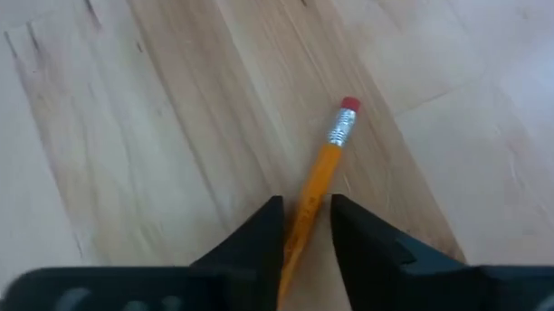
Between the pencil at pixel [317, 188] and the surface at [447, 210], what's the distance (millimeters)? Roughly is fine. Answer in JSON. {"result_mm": 42}
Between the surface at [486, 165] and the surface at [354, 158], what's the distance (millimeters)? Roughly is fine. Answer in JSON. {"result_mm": 43}
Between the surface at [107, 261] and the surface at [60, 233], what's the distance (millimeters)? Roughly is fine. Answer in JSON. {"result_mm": 19}
